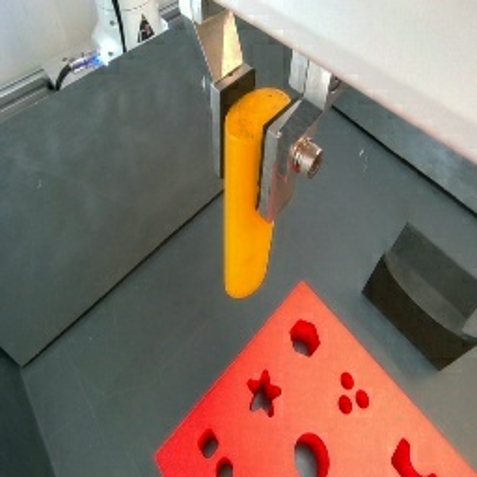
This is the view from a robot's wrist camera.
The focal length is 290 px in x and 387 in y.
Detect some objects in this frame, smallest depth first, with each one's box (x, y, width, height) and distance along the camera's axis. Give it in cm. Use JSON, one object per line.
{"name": "red board with holes", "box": [157, 283, 320, 194], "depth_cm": 32.4}
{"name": "black curved block", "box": [363, 225, 114, 144], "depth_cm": 41.3}

